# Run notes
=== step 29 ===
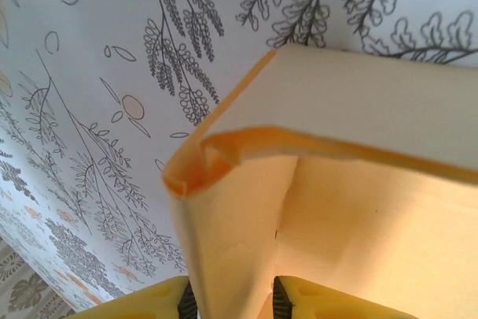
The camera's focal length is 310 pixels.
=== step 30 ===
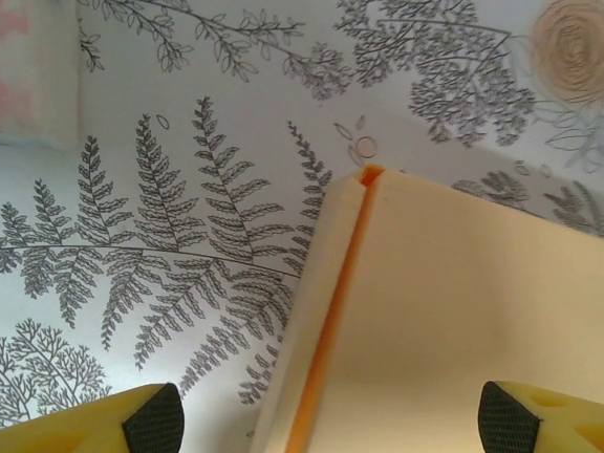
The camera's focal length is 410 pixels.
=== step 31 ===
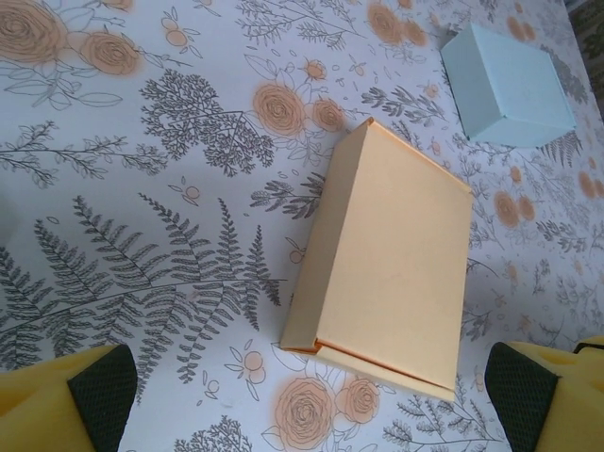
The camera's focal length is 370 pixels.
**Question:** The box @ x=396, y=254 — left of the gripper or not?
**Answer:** no

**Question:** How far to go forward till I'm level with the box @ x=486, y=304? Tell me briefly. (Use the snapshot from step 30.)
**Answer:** 0.031 metres more.

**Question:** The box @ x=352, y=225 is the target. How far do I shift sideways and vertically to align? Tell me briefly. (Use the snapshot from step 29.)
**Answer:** Roughly 0.034 metres to the right and 0.021 metres up.

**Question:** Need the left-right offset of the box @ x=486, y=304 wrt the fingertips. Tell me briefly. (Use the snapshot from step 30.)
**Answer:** About 0.046 metres to the right.

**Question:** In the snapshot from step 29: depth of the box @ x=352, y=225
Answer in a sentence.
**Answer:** It's roughly 0.088 metres from the lens.

